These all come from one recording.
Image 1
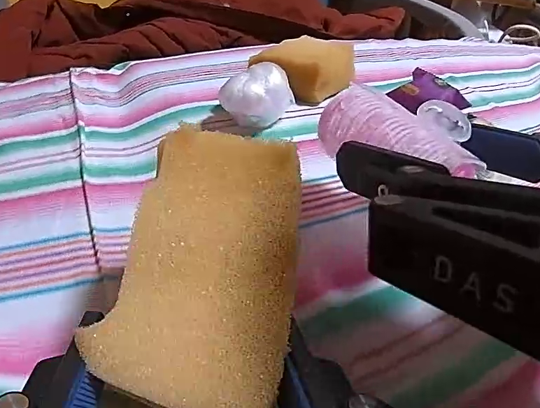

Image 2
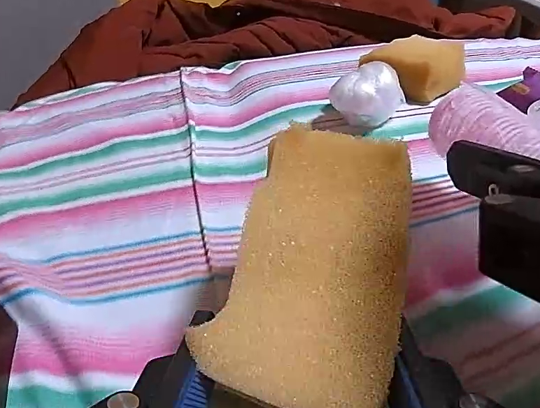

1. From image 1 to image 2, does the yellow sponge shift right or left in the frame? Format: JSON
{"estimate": "right"}
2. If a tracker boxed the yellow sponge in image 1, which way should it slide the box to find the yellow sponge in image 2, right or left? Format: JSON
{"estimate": "right"}
